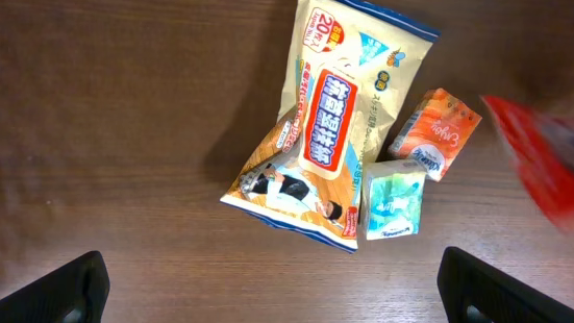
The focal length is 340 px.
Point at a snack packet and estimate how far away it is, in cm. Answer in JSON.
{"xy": [359, 48], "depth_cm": 30.3}
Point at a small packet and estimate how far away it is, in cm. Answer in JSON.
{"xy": [394, 180], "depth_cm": 30.1}
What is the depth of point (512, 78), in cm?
34.7
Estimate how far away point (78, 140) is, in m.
0.317
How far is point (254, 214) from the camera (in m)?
0.307
